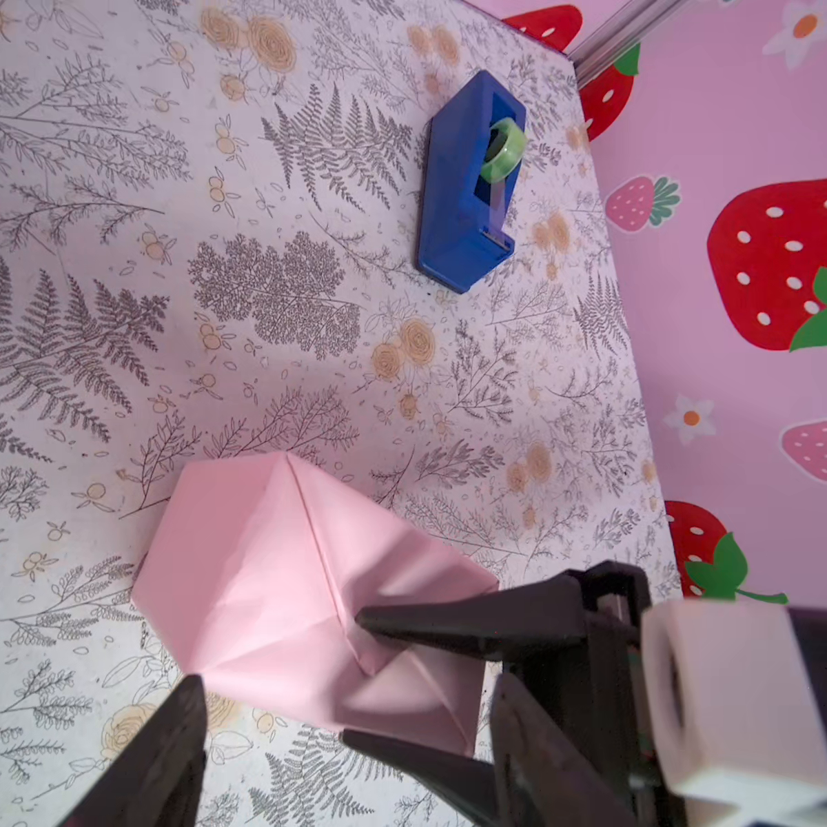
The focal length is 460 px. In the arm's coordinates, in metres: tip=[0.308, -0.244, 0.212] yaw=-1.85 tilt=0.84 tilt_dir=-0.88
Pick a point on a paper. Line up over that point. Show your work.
Paper: at (261, 573)
Going straight down, the gripper lands at: (232, 639)
Gap right in the image ≈ 0.009 m
Gap up in the image ≈ 0.018 m
Image right, in the arm's axes = (cos(yaw), sin(yaw)) = (cos(-1.85), sin(-1.85)) = (-0.276, -0.961)
Image up, in the arm's axes = (-sin(yaw), cos(yaw)) = (0.961, -0.276)
Move = gap right × image right + gap up × image up = 0.009 × (-0.276, -0.961) + 0.018 × (0.961, -0.276) = (0.015, -0.014) m
New position = tip + move = (0.308, -0.244) + (0.015, -0.014) = (0.323, -0.258) m
Length of the move = √(0.015² + (-0.014)²) = 0.021 m
Lined up to begin with (within 0.02 m)? 0.021 ≥ 0.02, so no
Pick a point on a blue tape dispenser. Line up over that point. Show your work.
Blue tape dispenser: at (471, 178)
Going straight down, the gripper lands at: (232, 639)
Gap right in the image ≈ 0.209 m
Gap up in the image ≈ 0.297 m
Image right, in the arm's axes = (cos(yaw), sin(yaw)) = (cos(-1.85), sin(-1.85)) = (-0.276, -0.961)
Image up, in the arm's axes = (-sin(yaw), cos(yaw)) = (0.961, -0.276)
Move = gap right × image right + gap up × image up = 0.209 × (-0.276, -0.961) + 0.297 × (0.961, -0.276) = (0.228, -0.283) m
New position = tip + move = (0.308, -0.244) + (0.228, -0.283) = (0.536, -0.527) m
Length of the move = √(0.228² + (-0.283)²) = 0.363 m
Lined up to begin with (within 0.02 m)? 0.363 ≥ 0.02, so no
